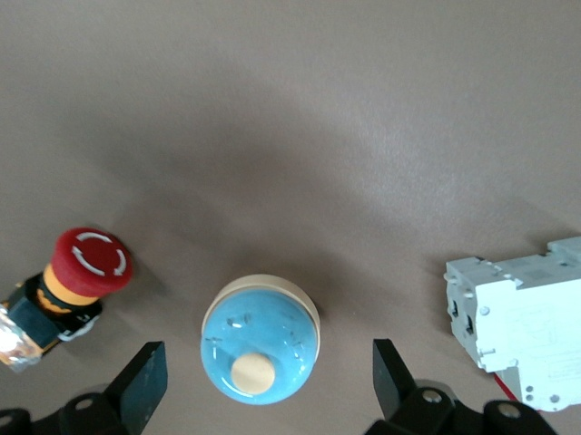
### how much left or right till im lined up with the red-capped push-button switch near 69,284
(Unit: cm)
left by 9.2

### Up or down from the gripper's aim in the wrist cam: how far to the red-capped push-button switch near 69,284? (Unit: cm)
up by 3.0

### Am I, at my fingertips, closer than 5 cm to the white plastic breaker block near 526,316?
Nope.

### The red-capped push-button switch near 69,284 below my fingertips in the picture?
Nope.

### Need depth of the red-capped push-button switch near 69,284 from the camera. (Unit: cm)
16.0

